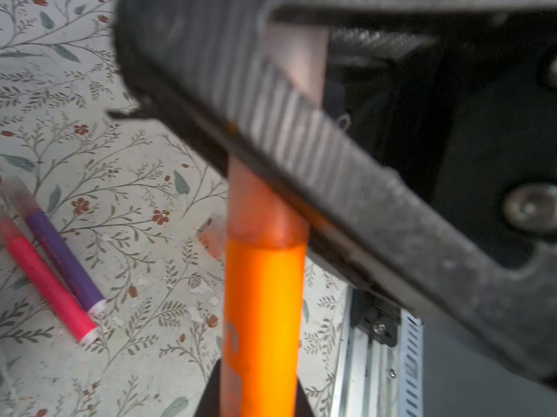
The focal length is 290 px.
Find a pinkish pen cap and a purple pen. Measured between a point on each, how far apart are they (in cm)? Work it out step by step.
Pinkish pen cap: pixel (12, 185), depth ≈ 25.1 cm
Purple pen: pixel (84, 288), depth ≈ 23.5 cm
Difference across the image ≈ 10.8 cm
Depth difference = 25.1 - 23.5 = 1.6 cm
Total distance = √(difference across the image² + depth difference²) = √(10.8² + 1.6²) = 10.9 cm
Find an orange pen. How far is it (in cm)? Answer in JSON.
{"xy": [270, 368], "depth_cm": 5.1}
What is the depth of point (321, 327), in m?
0.338
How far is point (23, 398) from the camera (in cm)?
19.9
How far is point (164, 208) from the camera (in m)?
0.316
